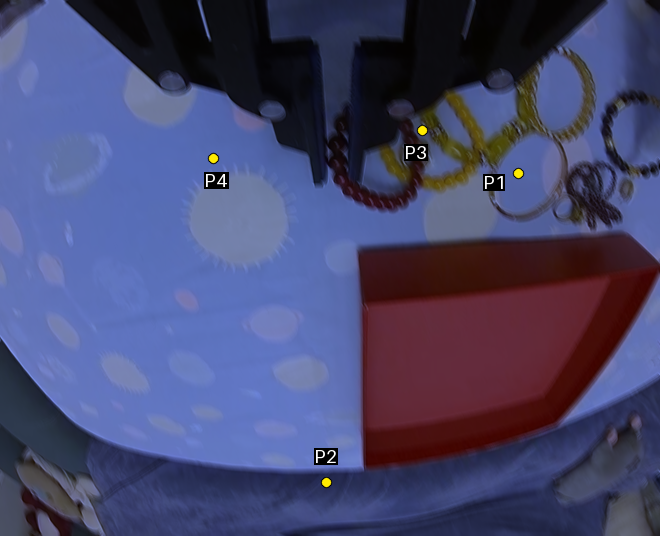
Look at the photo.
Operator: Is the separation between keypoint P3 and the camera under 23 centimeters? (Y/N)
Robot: Y
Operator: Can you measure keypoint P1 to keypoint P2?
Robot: 85.8 centimeters
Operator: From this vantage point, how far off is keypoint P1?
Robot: 16.8 centimeters
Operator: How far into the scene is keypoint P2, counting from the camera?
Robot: 73.1 centimeters
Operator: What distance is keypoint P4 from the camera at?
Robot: 16.3 centimeters
